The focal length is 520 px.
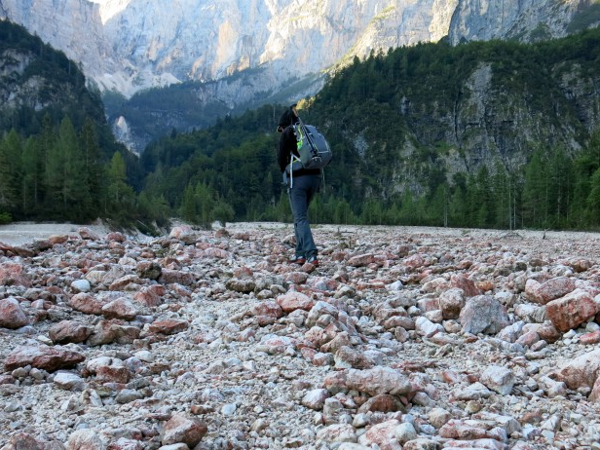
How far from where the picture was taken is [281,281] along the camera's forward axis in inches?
319

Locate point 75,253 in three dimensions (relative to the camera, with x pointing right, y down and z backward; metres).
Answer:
(-4.63, 0.59, -10.65)

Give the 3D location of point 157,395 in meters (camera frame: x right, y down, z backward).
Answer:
(-1.12, 1.34, -4.05)

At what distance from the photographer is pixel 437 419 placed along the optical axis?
11.5 feet

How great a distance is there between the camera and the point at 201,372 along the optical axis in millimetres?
4619

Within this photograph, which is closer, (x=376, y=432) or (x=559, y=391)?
(x=376, y=432)

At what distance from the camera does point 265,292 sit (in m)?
7.44

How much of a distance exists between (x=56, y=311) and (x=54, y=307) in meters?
0.16

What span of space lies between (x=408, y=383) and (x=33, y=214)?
132 feet

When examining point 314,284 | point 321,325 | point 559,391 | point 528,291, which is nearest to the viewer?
point 559,391

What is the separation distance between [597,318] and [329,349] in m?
2.83

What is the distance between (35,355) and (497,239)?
21272 mm

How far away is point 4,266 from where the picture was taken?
315 inches

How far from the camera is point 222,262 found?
36.2ft

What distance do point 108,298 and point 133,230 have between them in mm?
30708

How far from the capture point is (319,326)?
18.2 feet

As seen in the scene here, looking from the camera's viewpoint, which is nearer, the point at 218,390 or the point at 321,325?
the point at 218,390

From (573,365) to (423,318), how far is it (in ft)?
6.87

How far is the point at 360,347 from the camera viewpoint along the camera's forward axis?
17.1ft

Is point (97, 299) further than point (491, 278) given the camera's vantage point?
No

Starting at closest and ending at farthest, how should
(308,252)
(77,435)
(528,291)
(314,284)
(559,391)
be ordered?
1. (77,435)
2. (559,391)
3. (528,291)
4. (314,284)
5. (308,252)

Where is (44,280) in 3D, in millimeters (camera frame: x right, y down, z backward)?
(-3891, 838, -7859)

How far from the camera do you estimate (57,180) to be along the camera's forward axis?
41506mm
